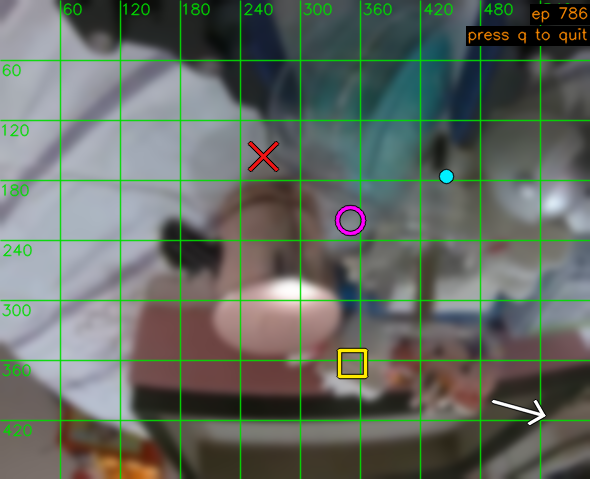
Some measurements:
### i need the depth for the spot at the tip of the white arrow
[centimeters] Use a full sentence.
The estimated depth of the spot at the tip of the white arrow from the camera is 23.2 cm.

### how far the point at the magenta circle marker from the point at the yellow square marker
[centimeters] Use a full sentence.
In the real scene, the point at the magenta circle marker and the point at the yellow square marker are separated by 6.2 cm, point to point.

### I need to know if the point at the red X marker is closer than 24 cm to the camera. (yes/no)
Yes.

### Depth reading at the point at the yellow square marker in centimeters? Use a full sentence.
The camera is separated from the point at the yellow square marker by 16.1 cm.

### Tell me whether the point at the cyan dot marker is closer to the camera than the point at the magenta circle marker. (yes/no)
Yes.

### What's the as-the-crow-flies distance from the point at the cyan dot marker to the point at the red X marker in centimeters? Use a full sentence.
Going straight from the point at the cyan dot marker to the point at the red X marker covers 6.6 cm.

